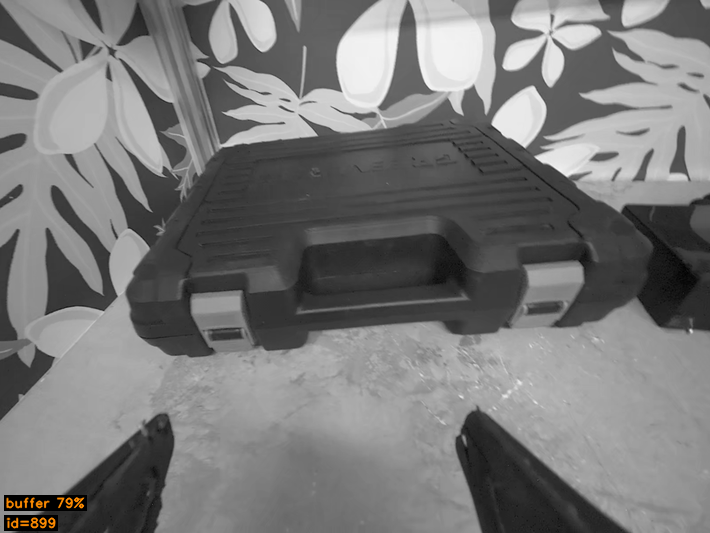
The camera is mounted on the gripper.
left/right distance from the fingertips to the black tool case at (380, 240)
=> 4.3 cm to the right
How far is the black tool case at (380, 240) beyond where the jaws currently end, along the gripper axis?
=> 14.4 cm
